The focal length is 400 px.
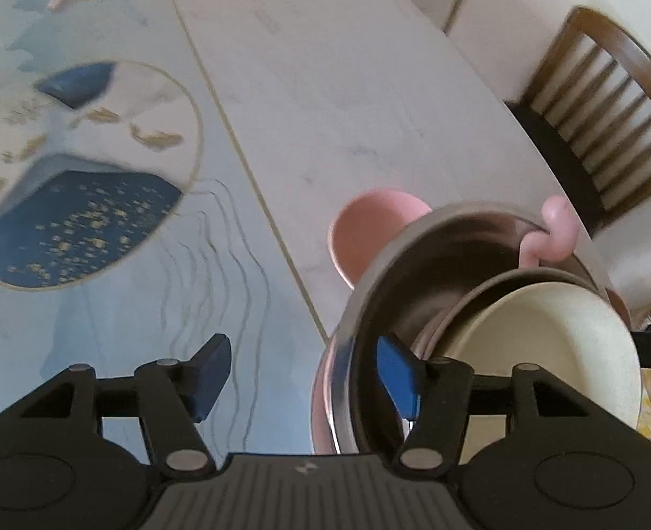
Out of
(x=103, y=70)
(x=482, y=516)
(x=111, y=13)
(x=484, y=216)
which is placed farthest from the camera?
(x=111, y=13)

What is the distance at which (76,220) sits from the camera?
0.259m

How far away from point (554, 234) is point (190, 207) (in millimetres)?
239

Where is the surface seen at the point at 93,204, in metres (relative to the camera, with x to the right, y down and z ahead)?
(-0.177, -0.045, 0.266)

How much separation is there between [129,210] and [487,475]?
0.286m

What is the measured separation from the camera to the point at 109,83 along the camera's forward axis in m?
0.316

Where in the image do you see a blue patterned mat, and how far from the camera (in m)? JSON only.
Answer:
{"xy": [69, 222], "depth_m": 0.257}

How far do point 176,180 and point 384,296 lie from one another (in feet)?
0.632

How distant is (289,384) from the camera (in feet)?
0.802

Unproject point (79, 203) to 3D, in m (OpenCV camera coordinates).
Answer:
(-0.190, -0.046, 0.264)

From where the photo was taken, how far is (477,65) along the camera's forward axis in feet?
3.698

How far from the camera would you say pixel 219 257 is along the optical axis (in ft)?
0.882

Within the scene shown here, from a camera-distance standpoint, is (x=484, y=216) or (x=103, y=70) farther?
(x=103, y=70)

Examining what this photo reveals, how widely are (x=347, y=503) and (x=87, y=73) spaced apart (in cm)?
42.5

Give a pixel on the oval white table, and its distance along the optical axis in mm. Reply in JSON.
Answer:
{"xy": [336, 78], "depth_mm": 361}

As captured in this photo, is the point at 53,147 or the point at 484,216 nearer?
the point at 484,216

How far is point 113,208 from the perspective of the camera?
0.880ft

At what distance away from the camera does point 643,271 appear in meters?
0.828

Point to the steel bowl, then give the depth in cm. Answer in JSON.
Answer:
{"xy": [363, 350], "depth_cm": 17.4}

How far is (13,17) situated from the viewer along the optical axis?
342mm
